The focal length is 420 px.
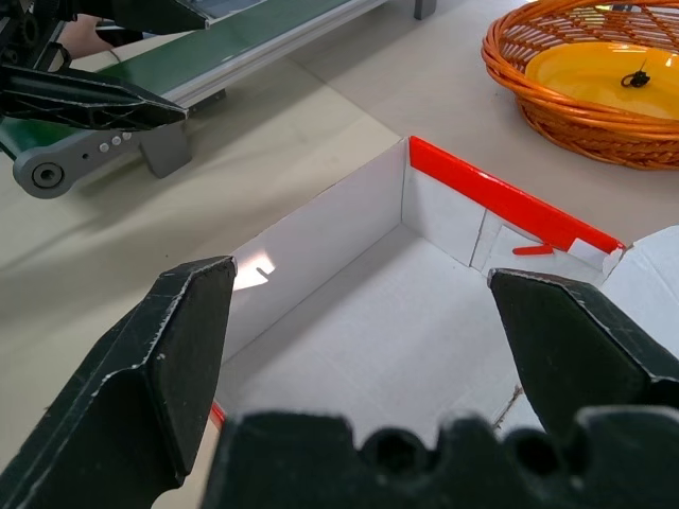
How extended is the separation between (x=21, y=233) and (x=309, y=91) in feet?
1.06

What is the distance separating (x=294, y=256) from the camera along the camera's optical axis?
26.0 cm

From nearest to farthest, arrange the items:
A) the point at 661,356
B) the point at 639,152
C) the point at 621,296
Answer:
the point at 661,356 < the point at 621,296 < the point at 639,152

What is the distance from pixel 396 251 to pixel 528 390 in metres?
0.23

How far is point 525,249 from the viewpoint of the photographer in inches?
10.13

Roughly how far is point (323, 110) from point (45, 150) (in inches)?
10.61

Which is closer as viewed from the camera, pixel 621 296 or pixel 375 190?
pixel 621 296

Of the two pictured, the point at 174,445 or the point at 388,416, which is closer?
the point at 174,445

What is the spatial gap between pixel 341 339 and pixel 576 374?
0.21 m

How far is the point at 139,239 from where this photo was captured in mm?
354

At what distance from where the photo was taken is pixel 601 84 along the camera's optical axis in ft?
1.39

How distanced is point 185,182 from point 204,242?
3.23 inches

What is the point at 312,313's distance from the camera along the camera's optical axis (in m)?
0.29

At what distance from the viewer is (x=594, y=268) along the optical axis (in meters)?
0.23

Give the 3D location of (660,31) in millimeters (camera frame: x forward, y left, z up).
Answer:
(409, -319, 222)

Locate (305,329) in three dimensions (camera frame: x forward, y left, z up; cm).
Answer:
(28.4, 2.1, -5.0)

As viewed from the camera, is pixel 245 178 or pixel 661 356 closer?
pixel 661 356

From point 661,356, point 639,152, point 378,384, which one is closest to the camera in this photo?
point 661,356

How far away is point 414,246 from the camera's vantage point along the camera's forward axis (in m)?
0.32

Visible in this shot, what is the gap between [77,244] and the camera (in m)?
0.35

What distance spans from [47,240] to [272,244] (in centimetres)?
24.3

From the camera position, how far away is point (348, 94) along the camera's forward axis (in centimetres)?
47.9

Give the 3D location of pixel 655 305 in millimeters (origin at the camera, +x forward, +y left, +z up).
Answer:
(183, -141, -22)
